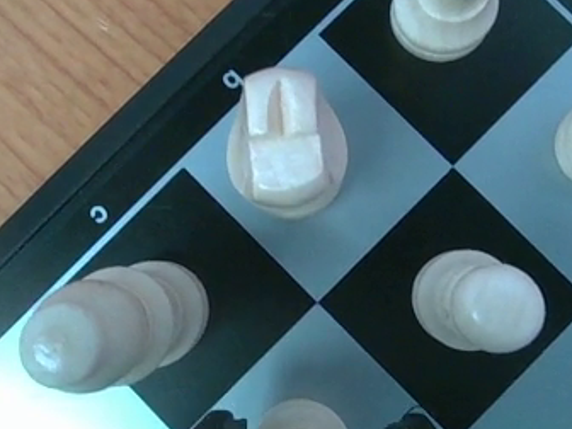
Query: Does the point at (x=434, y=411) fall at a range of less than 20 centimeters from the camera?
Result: yes
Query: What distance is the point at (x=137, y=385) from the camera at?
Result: 11.0 centimeters
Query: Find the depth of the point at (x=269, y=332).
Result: 10.9 centimeters
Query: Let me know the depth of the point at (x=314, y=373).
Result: 10.8 centimeters
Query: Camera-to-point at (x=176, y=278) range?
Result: 10.2 centimeters
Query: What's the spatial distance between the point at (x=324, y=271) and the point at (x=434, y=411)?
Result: 2.9 centimeters
